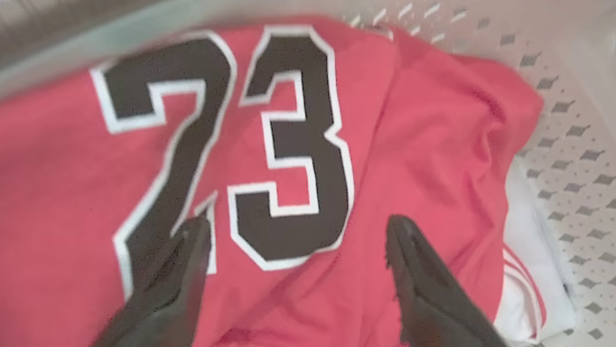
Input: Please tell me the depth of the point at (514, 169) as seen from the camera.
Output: Approximately 22.2 centimetres
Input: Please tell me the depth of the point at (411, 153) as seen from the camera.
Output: Approximately 16.3 centimetres
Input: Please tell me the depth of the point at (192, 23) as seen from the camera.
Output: Approximately 11.4 centimetres
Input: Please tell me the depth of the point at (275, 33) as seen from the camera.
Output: Approximately 12.6 centimetres
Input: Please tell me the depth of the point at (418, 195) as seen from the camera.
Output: Approximately 16.9 centimetres
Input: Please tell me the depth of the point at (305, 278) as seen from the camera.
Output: Approximately 15.1 centimetres
